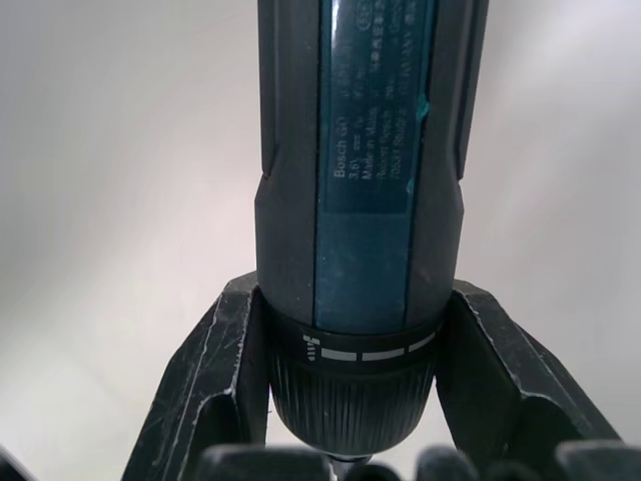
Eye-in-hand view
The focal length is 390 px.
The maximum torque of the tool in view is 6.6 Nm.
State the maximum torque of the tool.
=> The tool's maximum torque is 6.6 Nm.
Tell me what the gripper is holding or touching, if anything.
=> The gripper is holding a dark cylindrical Bosch tool between its two black fingers.
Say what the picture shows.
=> The picture shows a black and blue-green Bosch tool held between two dark gripper fingers in front of a plain pale background.
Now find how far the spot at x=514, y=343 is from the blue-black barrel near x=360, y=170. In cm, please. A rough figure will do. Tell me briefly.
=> About 4 cm apart.
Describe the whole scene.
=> Two black gripper fingers close around the ribbed collar end of a dark, cylindrical Bosch power tool. The tool has a blue-green panel with small printed text, and a ring with pale markings near the collar. The background is a plain, pale surface with soft shadows.
